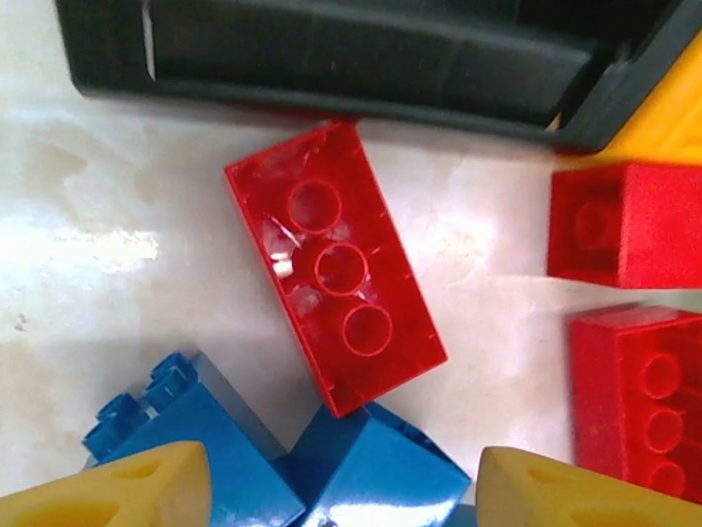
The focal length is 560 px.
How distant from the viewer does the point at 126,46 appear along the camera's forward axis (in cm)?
10.1

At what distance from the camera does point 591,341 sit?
16.3cm

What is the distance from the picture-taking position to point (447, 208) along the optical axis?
162 mm

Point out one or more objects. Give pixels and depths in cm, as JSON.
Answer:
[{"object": "black bin", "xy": [363, 42], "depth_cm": 11.2}, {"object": "red bricks", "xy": [336, 285], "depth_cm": 13.4}]

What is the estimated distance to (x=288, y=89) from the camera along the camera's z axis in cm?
11.6

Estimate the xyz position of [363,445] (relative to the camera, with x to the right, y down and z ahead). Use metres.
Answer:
(0.003, 0.041, 0.126)

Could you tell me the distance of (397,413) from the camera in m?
0.162

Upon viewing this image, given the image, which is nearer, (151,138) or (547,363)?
(151,138)

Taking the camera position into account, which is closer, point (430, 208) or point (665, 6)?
point (665, 6)

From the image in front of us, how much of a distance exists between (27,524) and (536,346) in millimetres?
143

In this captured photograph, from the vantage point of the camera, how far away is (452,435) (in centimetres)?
16.7

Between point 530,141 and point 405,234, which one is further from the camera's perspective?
point 405,234

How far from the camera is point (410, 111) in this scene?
123 millimetres

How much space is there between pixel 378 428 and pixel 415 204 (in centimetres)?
6.4

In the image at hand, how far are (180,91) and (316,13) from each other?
1.23 inches

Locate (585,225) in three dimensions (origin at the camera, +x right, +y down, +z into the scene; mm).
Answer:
(65, -10, 155)

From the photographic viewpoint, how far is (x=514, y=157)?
0.165 metres

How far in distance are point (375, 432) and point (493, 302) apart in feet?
0.199
